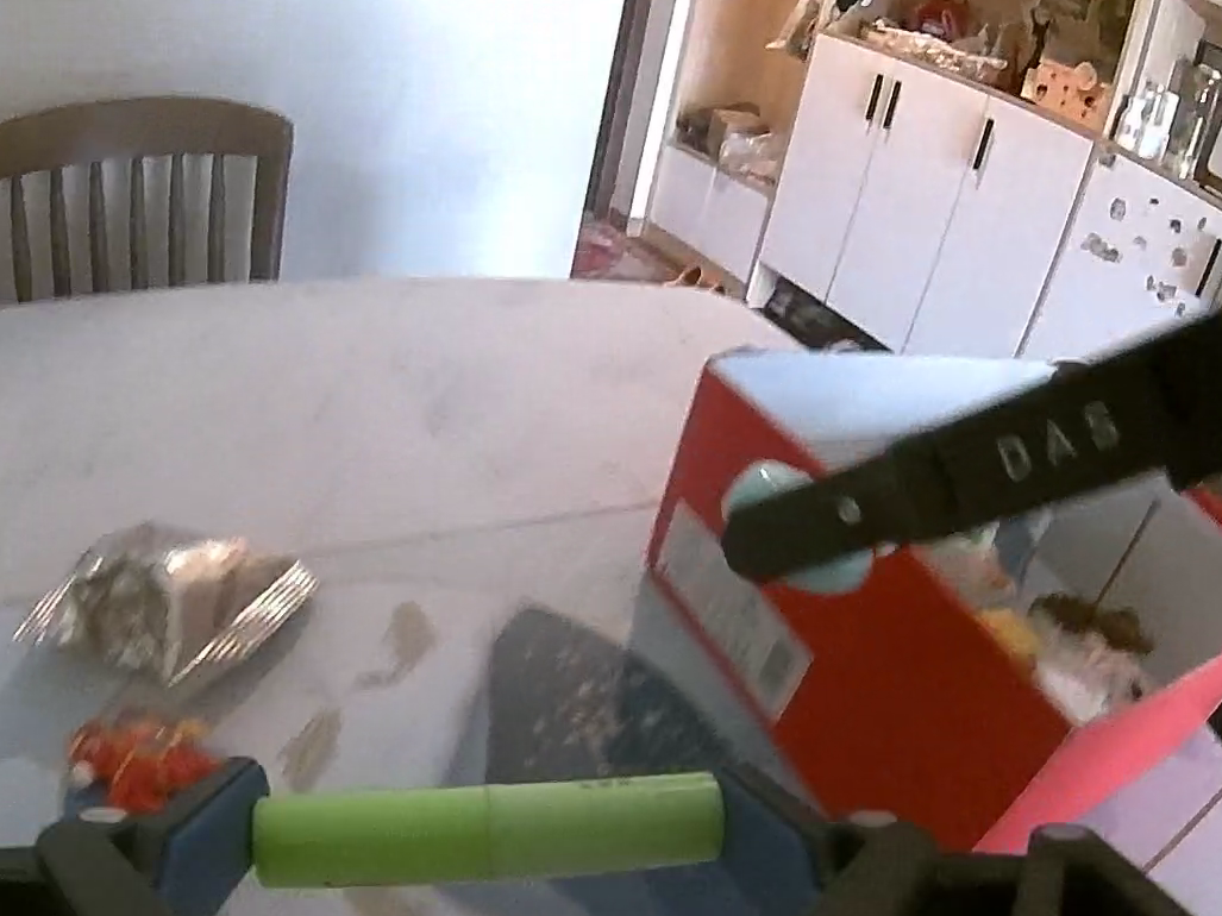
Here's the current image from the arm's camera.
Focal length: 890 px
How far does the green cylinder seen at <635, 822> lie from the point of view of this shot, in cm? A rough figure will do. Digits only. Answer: 12
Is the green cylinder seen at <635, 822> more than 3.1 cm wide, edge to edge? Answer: no
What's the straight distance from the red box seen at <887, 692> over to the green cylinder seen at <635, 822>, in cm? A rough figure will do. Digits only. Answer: 17
